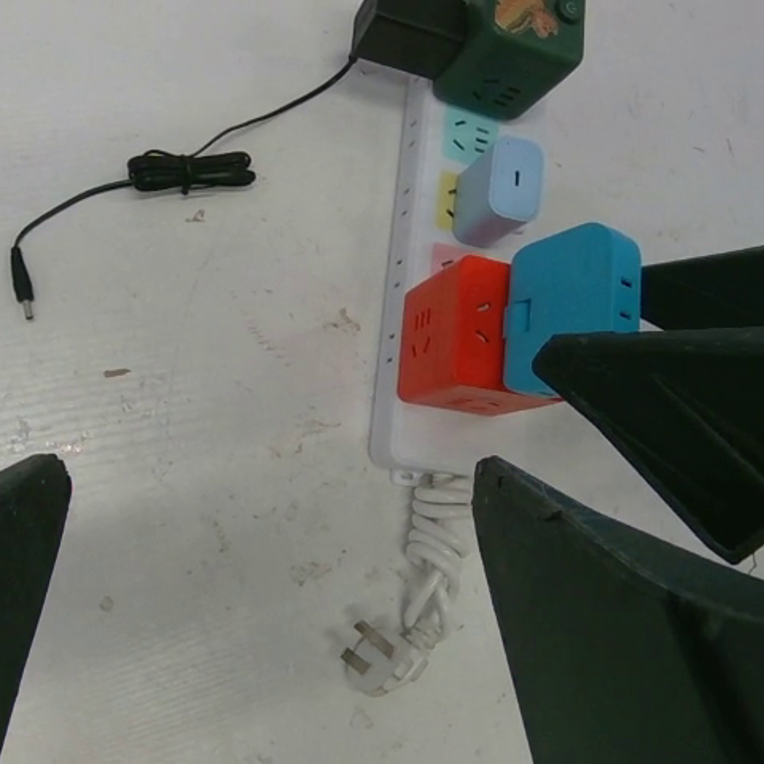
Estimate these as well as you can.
If the gripper ignored the item closer to the image's top edge, which of the plug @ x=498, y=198 or the red adapter would it pick?
the red adapter

If a plan requires the plug to be right of the gripper in the camera view, is that requirement met?
yes

If the plug were shoved to the left across the picture, would it head toward the middle or the edge?
the middle

